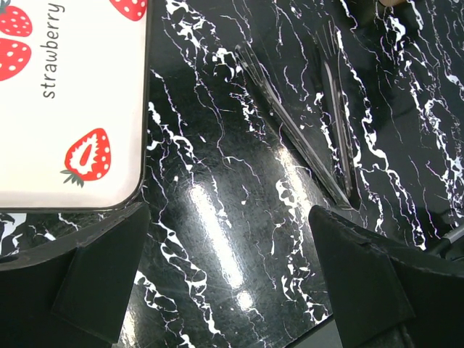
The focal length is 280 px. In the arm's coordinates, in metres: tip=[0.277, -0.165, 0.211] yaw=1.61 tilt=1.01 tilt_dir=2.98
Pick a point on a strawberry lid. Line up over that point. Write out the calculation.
Strawberry lid: at (65, 101)
Spot straight below the gripper: (180, 210)
Offset right in the image ≈ -0.131 m
Offset up in the image ≈ 0.117 m
Image right, in the arm's axes = (cos(yaw), sin(yaw)) = (cos(1.61), sin(1.61)) = (-0.039, 0.999)
Image up, in the arm's axes = (-sin(yaw), cos(yaw)) = (-0.999, -0.039)
Move = offset right × image right + offset up × image up = -0.131 × (-0.039, 0.999) + 0.117 × (-0.999, -0.039) = (-0.112, -0.135) m
Goal = tip + move = (0.277, -0.165) + (-0.112, -0.135) = (0.165, -0.300) m
Distance to move = √((-0.112)² + (-0.135)²) = 0.175 m
Already lined up (within 0.02 m)? 0.175 ≥ 0.02, so no
